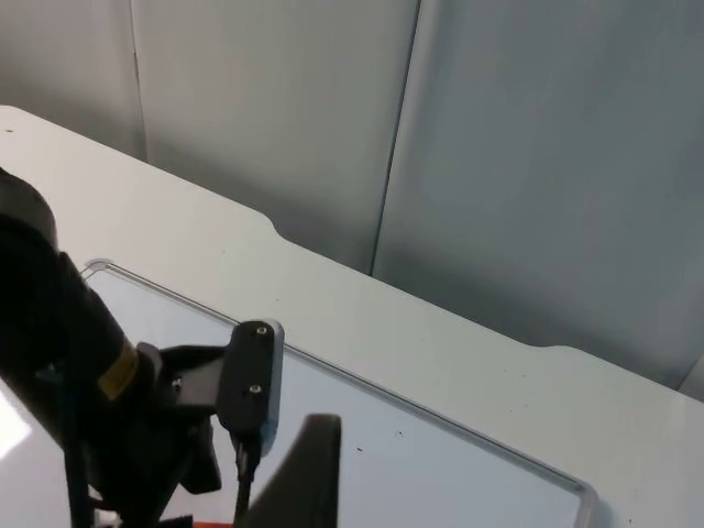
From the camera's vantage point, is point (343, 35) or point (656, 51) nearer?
point (656, 51)

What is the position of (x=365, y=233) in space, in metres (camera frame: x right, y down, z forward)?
(0.019, -0.066, 0.880)

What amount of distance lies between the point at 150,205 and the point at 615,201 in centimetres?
56.5

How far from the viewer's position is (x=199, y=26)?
2.715 ft

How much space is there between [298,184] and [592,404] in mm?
454

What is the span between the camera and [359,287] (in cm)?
81.2

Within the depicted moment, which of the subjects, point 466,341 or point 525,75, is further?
point 466,341

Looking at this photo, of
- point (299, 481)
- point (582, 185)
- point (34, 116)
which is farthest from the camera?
point (34, 116)

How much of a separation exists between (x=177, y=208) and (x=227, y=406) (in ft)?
1.888

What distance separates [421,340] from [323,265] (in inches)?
6.40

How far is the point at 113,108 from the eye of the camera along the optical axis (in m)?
0.994

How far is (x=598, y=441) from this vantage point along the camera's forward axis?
687 millimetres

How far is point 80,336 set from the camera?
0.285 meters

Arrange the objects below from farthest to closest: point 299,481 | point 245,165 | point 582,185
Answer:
point 245,165, point 582,185, point 299,481

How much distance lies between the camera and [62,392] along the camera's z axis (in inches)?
11.49

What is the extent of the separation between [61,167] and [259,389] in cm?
68.7

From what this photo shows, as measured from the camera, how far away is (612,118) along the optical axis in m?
0.637

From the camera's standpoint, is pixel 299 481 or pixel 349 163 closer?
pixel 299 481

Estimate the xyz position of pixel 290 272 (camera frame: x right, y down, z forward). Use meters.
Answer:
(-0.074, -0.014, 0.818)

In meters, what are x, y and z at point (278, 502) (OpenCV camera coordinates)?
(-0.009, 0.027, 0.085)

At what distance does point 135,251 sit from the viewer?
2.649 ft

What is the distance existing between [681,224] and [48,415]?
0.599m

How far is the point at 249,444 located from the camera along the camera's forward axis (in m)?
0.355
